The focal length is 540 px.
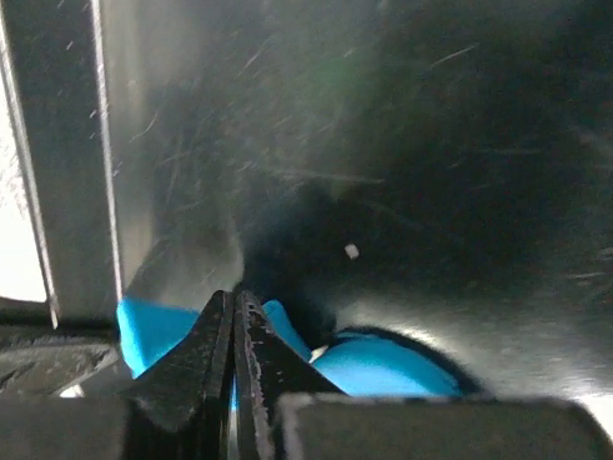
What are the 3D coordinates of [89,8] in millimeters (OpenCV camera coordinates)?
(-61, -62, 144)

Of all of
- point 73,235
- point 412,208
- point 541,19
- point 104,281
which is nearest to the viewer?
point 541,19

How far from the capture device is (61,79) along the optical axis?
15.0cm

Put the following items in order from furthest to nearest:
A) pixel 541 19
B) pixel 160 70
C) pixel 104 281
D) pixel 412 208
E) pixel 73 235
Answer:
pixel 104 281 → pixel 73 235 → pixel 160 70 → pixel 412 208 → pixel 541 19

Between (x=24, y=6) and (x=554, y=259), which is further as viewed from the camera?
(x=24, y=6)

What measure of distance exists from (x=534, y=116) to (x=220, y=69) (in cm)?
7.0

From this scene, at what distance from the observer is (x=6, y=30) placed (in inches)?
5.25

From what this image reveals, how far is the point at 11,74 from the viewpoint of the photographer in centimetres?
14.1

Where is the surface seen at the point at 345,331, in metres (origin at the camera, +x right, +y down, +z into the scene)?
(0.009, 0.026, 0.142)

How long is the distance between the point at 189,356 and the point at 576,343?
0.071 m

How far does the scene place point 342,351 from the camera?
0.456 feet

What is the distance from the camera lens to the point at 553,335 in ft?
0.353

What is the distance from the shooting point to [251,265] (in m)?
0.153

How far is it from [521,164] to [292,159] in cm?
5.0

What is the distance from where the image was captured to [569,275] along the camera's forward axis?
0.329ft

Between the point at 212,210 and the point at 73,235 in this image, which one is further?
the point at 73,235

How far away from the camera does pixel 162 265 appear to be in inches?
7.21

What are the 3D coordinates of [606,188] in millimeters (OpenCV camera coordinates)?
(46, -7, 91)

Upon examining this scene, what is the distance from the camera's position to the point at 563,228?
0.320ft

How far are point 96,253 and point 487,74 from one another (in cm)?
15.3

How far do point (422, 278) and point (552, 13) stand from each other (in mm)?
56

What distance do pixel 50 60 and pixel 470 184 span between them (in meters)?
0.117

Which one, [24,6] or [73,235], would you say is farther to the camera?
[73,235]
